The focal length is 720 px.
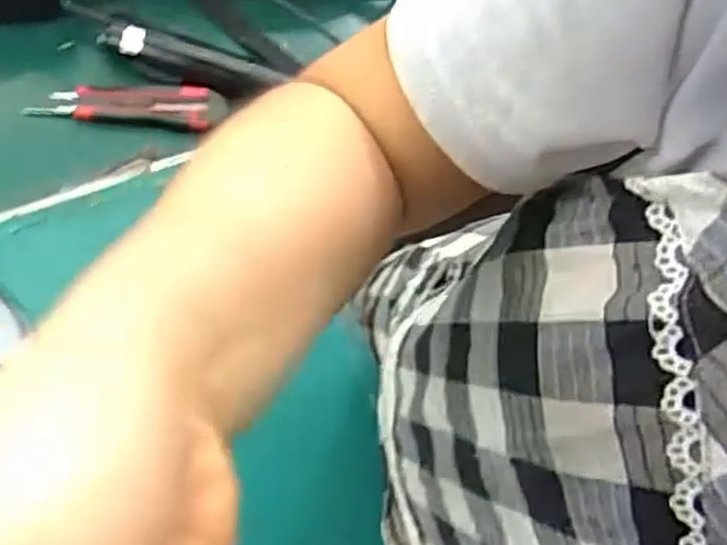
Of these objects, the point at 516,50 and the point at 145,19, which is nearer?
the point at 516,50

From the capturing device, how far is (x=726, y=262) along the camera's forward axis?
0.229 m

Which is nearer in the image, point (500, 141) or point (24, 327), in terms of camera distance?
point (500, 141)

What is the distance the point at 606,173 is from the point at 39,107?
513 mm

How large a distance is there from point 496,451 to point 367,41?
7.30 inches

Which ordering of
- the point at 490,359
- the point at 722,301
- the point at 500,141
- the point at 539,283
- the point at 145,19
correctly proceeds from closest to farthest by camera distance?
the point at 722,301 → the point at 500,141 → the point at 539,283 → the point at 490,359 → the point at 145,19

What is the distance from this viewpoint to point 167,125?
62.9cm

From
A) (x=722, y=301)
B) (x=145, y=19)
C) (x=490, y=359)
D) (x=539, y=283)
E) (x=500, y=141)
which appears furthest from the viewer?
(x=145, y=19)

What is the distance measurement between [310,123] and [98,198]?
0.379 m

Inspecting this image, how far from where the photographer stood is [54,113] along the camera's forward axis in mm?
606

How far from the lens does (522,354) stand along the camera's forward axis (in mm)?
299

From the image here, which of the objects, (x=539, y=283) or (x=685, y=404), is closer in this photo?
(x=685, y=404)

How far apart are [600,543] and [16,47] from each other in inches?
24.16

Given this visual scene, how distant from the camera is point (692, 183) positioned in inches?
9.08

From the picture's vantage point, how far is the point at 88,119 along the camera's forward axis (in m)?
0.613

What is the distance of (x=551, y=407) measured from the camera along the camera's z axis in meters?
0.287

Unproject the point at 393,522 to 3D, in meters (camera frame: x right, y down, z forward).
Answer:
(0.016, 0.177, 0.541)

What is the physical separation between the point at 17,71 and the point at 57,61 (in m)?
0.041

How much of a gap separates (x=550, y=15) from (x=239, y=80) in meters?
0.458

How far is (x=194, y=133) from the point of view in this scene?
0.637m

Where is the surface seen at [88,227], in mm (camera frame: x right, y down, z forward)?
(-239, -39, 591)

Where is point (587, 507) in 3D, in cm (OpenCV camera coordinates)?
(7.8, 8.5, 29.0)

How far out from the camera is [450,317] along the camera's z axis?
1.253 ft
